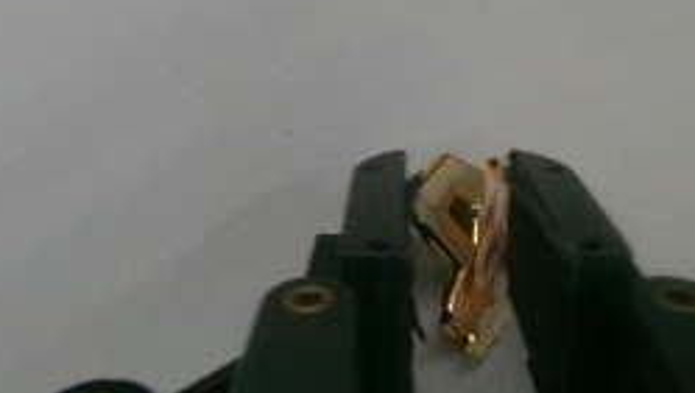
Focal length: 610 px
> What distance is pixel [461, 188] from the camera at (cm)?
10.0 centimeters
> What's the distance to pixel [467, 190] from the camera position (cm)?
9.9 centimeters
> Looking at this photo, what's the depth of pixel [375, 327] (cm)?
7.6 centimeters
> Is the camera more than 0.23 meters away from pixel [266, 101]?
No
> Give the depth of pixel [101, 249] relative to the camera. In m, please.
0.121 meters
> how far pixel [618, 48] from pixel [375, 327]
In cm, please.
10.4 centimeters
